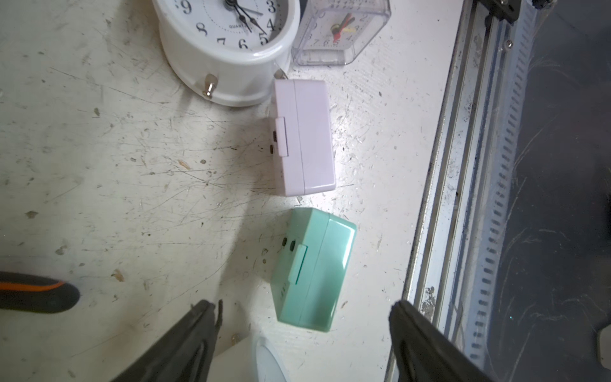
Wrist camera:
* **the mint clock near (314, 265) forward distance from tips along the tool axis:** 2.5 centimeters.
